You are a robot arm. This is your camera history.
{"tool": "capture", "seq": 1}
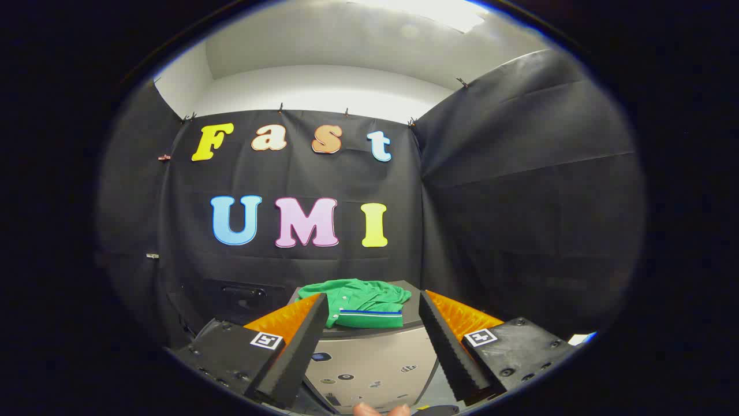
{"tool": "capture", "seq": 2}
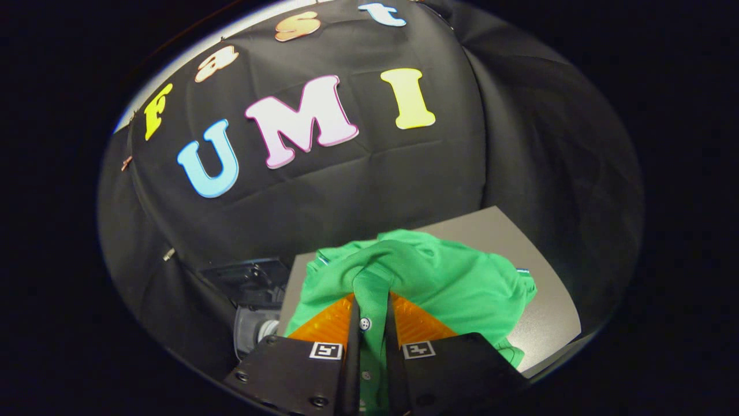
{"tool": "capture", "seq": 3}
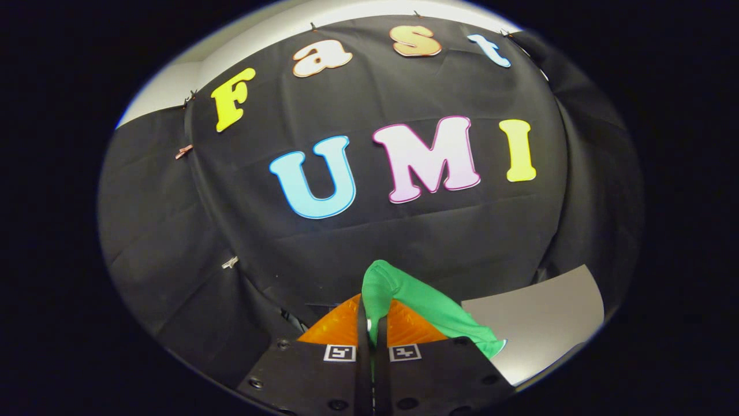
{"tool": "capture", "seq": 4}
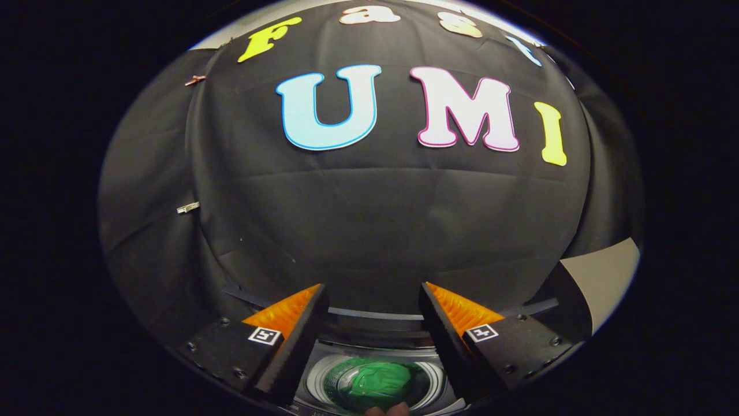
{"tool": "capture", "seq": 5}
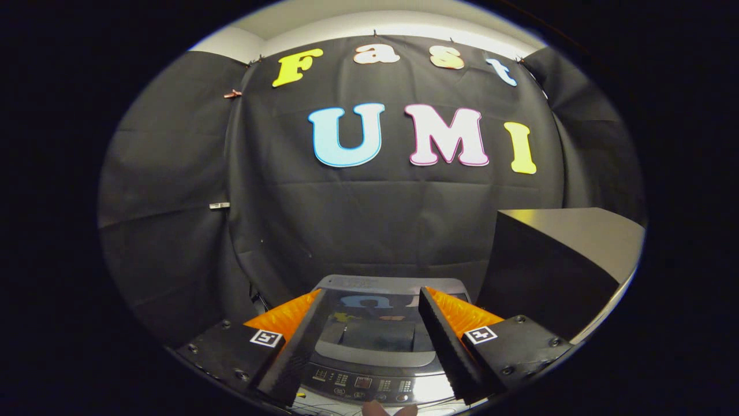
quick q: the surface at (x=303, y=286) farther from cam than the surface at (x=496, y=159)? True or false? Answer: true
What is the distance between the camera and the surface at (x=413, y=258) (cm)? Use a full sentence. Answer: The image puts the surface at (x=413, y=258) at a depth of 76.6 cm.
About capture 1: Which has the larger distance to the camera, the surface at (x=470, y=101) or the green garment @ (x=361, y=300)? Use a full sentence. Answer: Between the surface at (x=470, y=101) and the green garment @ (x=361, y=300), the greater distance from the camera belongs to the surface at (x=470, y=101).
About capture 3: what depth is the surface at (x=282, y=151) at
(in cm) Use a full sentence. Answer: The surface at (x=282, y=151) is at a depth of 60.7 cm.
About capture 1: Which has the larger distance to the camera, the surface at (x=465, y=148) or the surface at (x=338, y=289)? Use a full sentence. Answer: Of the surface at (x=465, y=148) and the surface at (x=338, y=289), the camera is farther from the surface at (x=465, y=148).
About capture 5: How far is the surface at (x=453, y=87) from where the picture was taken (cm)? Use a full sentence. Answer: As far as I can tell, the surface at (x=453, y=87) is 63.5 cm from the camera.
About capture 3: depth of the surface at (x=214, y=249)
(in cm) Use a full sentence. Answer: The surface at (x=214, y=249) appears at a camera distance of 68.8 cm.
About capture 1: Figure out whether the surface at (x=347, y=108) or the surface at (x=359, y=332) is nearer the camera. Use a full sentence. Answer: Between the surface at (x=359, y=332) and the surface at (x=347, y=108), the one closer to the camera is the surface at (x=359, y=332).
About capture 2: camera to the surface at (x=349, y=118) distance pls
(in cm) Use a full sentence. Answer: The camera is separated from the surface at (x=349, y=118) by 57.6 cm.
